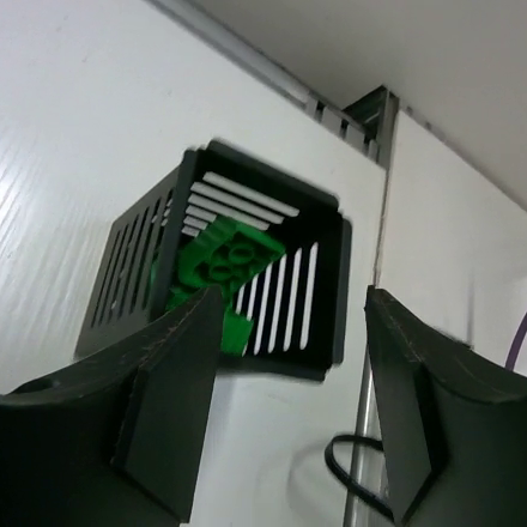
**Question:** Tell me the sideways distance I'd have to cover to line up with the black basket at <135, 270>. (in cm)
**Answer:** Left 6.5 cm.

**Question:** How much does the wrist need to advance for the fingertips to be even with the black basket at <135, 270> in cm?
**Answer:** 3.1 cm.

